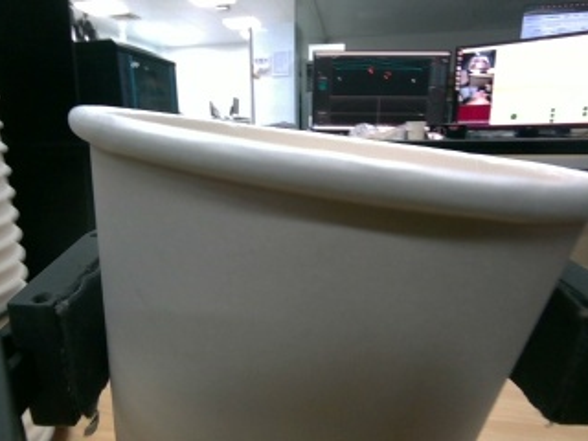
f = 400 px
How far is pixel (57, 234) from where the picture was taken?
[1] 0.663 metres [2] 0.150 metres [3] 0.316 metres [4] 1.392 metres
[4] 1.392 metres
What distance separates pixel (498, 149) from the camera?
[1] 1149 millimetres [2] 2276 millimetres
[1] 1149 millimetres
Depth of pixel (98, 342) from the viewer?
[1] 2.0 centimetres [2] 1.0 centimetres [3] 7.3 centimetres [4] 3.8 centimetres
[3] 7.3 centimetres
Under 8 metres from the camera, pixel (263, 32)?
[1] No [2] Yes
[2] Yes
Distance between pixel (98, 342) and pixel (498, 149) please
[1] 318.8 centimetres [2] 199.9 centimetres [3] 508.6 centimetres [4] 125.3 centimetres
[4] 125.3 centimetres
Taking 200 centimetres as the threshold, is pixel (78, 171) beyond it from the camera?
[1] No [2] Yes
[1] No
